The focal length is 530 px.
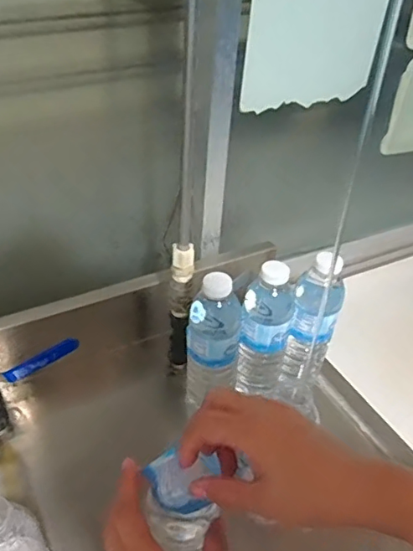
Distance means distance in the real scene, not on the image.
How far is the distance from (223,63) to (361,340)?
44.8cm

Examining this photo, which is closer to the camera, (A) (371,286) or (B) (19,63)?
(B) (19,63)

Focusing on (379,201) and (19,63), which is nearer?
(19,63)

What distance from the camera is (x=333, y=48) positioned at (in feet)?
2.334

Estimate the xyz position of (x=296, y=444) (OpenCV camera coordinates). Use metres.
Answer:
(0.059, 0.111, 0.340)

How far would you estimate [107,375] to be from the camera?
79.4 centimetres

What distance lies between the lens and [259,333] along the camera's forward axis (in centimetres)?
60.5

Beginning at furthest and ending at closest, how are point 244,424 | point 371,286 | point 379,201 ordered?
point 379,201, point 371,286, point 244,424

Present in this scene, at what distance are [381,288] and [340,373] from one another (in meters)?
0.263

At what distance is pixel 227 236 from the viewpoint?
833 mm

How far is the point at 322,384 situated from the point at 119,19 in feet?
1.990

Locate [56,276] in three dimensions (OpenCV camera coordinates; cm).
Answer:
(-20.9, 0.3, 72.1)

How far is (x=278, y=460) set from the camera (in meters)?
0.334

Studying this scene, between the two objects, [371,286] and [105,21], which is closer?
[105,21]

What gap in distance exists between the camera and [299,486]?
330 mm

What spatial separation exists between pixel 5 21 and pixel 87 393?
1.785ft

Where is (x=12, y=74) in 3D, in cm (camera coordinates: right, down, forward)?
(-28.3, -29.0, 77.1)

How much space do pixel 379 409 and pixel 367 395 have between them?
0.024 metres

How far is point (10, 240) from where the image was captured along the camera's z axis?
678 mm

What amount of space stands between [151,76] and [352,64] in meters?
0.329

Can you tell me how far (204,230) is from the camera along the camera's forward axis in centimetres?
75.5

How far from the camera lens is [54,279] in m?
0.720

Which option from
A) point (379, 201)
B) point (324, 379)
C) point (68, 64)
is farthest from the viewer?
point (379, 201)
